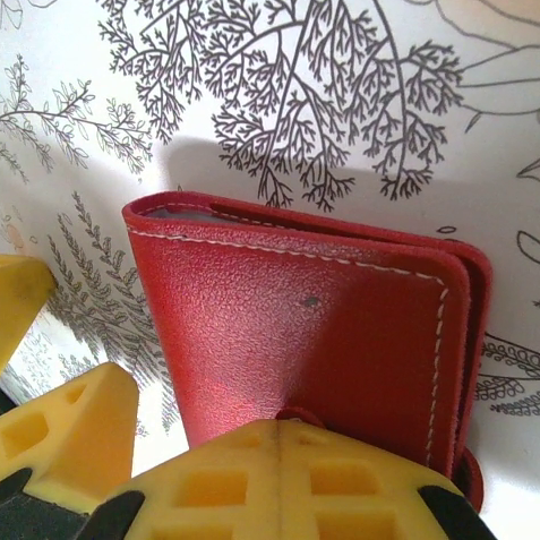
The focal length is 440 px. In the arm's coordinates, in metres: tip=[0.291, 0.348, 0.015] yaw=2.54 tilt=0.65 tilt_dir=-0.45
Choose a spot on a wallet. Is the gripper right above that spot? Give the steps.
Wallet: at (339, 325)
Where the gripper would land: (301, 413)
Error right in the picture ≈ 0.012 m
Error up in the picture ≈ 0.036 m
Picture right, in the arm's axes = (cos(yaw), sin(yaw)) = (cos(2.54), sin(2.54)) = (-0.824, 0.566)
Picture up, in the arm's axes = (-sin(yaw), cos(yaw)) = (-0.566, -0.824)
Move = error right × picture right + error up × picture up = 0.012 × (-0.824, 0.566) + 0.036 × (-0.566, -0.824) = (-0.030, -0.023) m
New position = tip + move = (0.291, 0.348) + (-0.030, -0.023) = (0.261, 0.325) m
Length of the move = √((-0.030)² + (-0.023)²) = 0.038 m
Lined up (within 0.02 m)? 0.038 ≥ 0.02, so no
